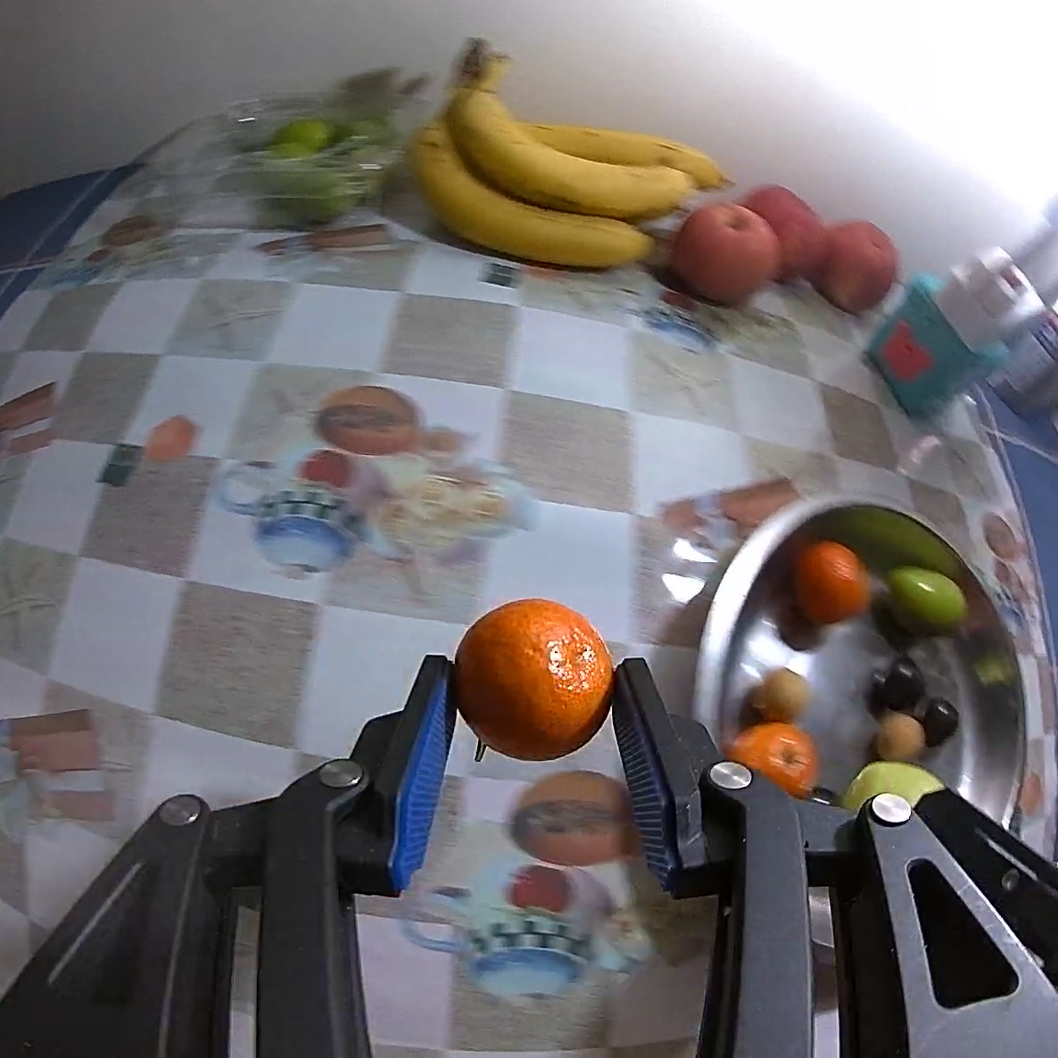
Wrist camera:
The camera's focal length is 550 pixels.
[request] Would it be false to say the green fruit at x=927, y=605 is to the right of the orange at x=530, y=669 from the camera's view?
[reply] no
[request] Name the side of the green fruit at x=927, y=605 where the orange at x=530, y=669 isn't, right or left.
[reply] right
